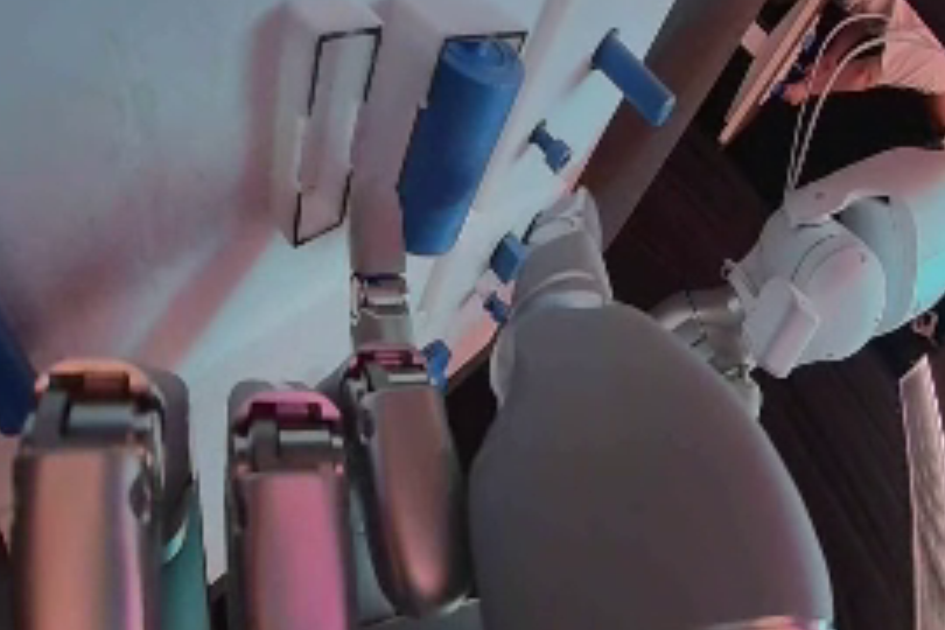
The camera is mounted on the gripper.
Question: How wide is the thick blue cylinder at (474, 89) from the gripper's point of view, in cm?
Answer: around 2.3 centimeters

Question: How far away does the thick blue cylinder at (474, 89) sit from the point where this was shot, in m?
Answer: around 0.119 meters

